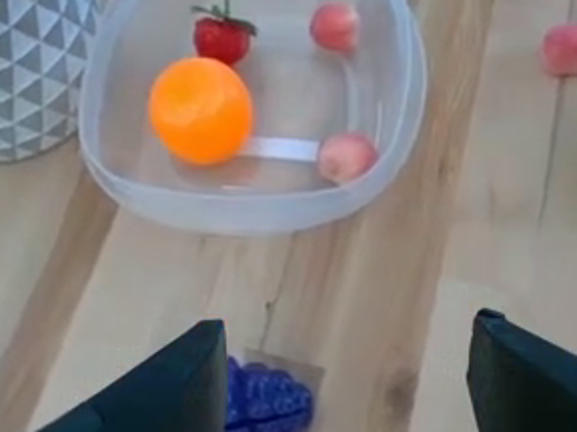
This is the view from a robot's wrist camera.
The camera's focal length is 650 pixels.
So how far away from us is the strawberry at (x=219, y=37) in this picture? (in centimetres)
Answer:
Seen from the camera, the strawberry at (x=219, y=37) lies at a depth of 36.0 cm.
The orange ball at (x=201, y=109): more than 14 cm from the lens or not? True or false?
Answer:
True
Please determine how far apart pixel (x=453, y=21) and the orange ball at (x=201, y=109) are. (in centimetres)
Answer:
Pixel (x=453, y=21) and the orange ball at (x=201, y=109) are 17.3 cm apart.
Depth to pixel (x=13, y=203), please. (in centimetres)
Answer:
Pixel (x=13, y=203) has a depth from the camera of 36.5 cm.
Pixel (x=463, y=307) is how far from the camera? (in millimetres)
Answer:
The camera is separated from pixel (x=463, y=307) by 318 mm.
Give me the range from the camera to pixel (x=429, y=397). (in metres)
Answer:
Pixel (x=429, y=397) lies at roughly 0.301 m from the camera.
